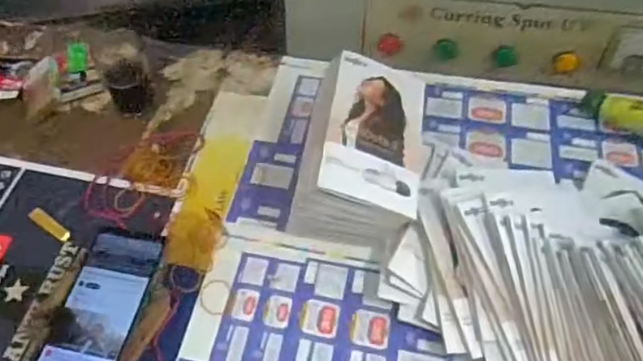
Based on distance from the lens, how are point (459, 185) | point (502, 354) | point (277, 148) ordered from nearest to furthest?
point (502, 354) < point (459, 185) < point (277, 148)

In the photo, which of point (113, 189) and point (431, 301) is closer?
point (431, 301)

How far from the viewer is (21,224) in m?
0.640

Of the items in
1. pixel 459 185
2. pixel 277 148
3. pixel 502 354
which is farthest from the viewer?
pixel 277 148

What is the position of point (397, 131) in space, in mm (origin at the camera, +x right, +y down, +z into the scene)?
(76, -50, 616)

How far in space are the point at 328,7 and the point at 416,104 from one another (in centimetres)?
22.2

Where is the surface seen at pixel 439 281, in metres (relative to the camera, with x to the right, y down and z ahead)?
(0.111, 0.095, 0.584)

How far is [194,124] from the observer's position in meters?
0.743

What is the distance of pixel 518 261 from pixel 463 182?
9.7 centimetres

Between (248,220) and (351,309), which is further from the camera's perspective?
(248,220)

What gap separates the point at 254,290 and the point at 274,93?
0.930ft

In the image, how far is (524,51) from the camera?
813 mm

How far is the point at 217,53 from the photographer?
831mm

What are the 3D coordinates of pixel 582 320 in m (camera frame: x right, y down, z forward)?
(0.221, 0.119, 0.540)

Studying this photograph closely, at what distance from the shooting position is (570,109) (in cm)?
74.7

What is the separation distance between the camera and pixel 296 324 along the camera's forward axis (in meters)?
0.582

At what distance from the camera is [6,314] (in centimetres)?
58.4

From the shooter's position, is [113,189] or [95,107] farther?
[95,107]

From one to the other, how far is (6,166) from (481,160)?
1.845 feet

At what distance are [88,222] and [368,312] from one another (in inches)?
12.64

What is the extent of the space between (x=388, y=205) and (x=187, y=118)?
12.23 inches

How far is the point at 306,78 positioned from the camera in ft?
2.603

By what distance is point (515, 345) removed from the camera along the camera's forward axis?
0.547 m
